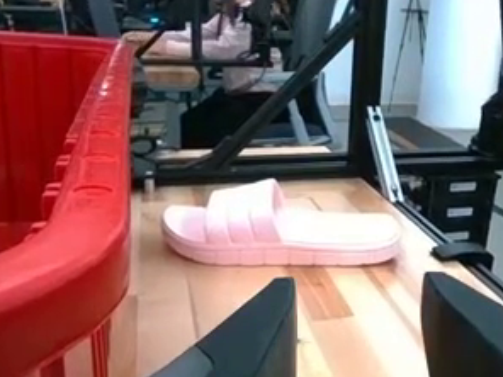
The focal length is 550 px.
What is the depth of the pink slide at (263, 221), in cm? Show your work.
Real size ≈ 25.6 cm
Edge pixels: (162, 220), (396, 223)
Size in the image = √((396 − 162)² + (223 − 220)²) = 234 px
Depth = focal length × real size ÷ size in the image = 550 × 25.6 ÷ 234 = 60.2 cm
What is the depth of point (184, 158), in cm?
86.3
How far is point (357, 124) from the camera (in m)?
0.84
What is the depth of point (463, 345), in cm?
8.4
